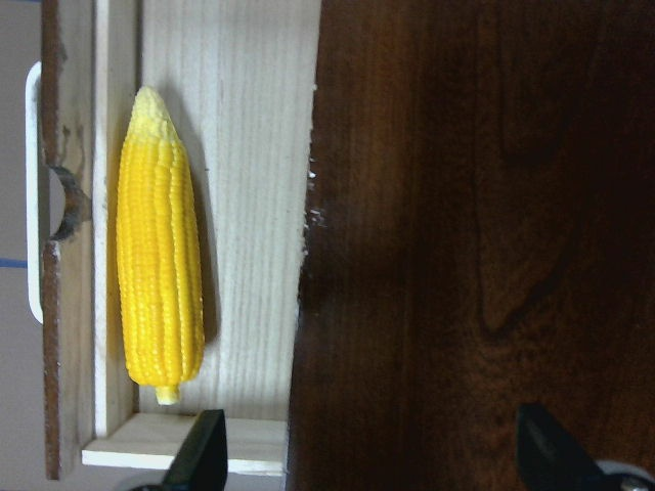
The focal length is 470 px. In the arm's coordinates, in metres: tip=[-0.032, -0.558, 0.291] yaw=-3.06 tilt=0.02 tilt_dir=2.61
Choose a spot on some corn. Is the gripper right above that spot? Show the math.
Corn: pixel (158, 251)
Going straight down, the gripper lands at: (356, 363)
Offset right in the picture ~ -0.113 m
Offset up in the picture ~ 0.041 m
Picture right, in the arm's axes = (cos(yaw), sin(yaw)) = (cos(-3.06), sin(-3.06)) = (-0.997, -0.082)
Picture up, in the arm's axes = (-sin(yaw), cos(yaw)) = (0.082, -0.997)
Move = offset right * picture right + offset up * picture up = -0.113 * (-0.997, -0.082) + 0.041 * (0.082, -0.997) = (0.116, -0.032) m
Target = tip + move = (-0.032, -0.558) + (0.116, -0.032) = (0.084, -0.590) m
Distance to move = sqrt(0.116**2 + (-0.032)**2) = 0.120 m
Lined up (within 0.02 m)? 0.120 >= 0.02, so no
